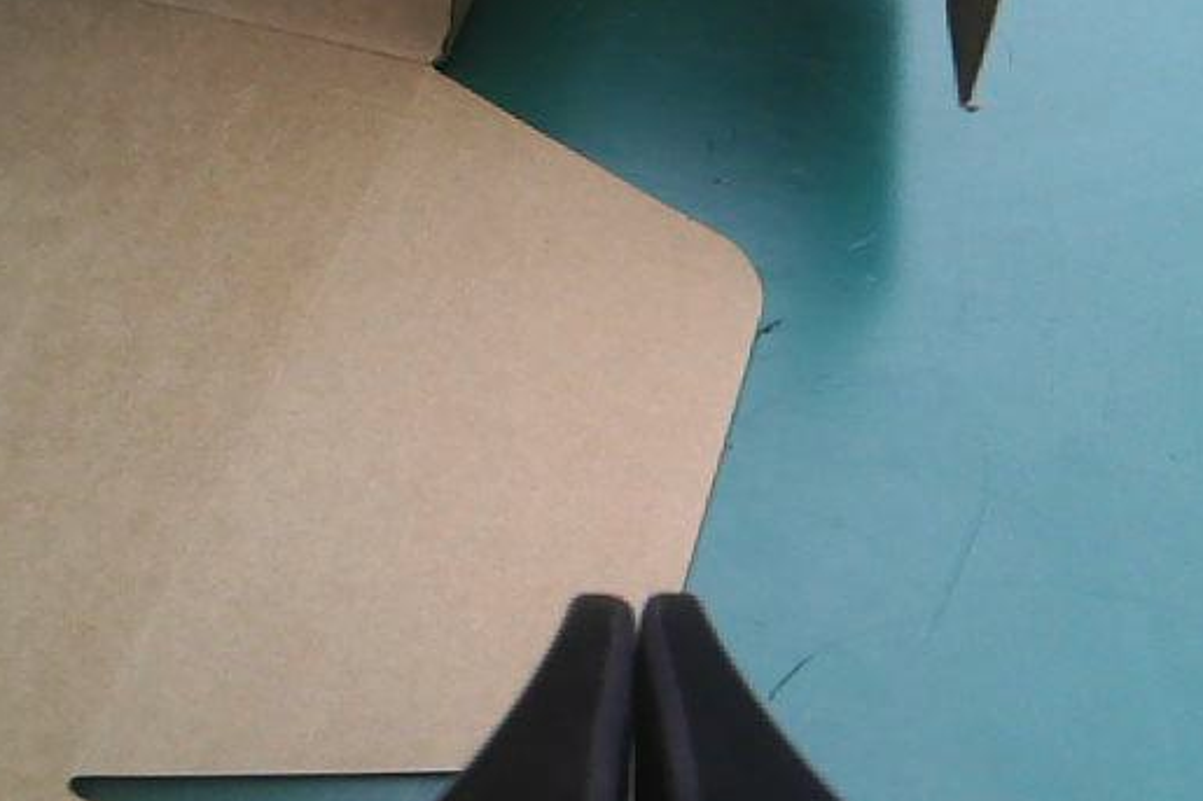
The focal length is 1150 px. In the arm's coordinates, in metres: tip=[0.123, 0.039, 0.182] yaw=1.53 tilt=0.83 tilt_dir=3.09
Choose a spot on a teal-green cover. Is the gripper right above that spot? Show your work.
Teal-green cover: at (1092, 454)
Where the gripper would land: (617, 796)
Offset right in the image ≈ 0.100 m
Offset up in the image ≈ 0.071 m
Image right, in the arm's axes = (cos(yaw), sin(yaw)) = (cos(1.53), sin(1.53)) = (0.041, 0.999)
Image up, in the arm's axes = (-sin(yaw), cos(yaw)) = (-0.999, 0.041)
Move = offset right * image right + offset up * image up = 0.100 * (0.041, 0.999) + 0.071 * (-0.999, 0.041) = (-0.067, 0.103) m
New position = tip + move = (0.123, 0.039) + (-0.067, 0.103) = (0.056, 0.142) m
Distance to move = sqrt((-0.067)^2 + 0.103^2) = 0.123 m
Lined up (within 0.02 m)? 0.123 >= 0.02, so no
